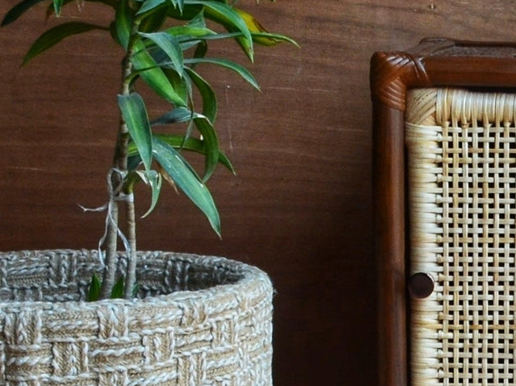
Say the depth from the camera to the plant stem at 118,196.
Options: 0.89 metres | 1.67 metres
1.67 metres
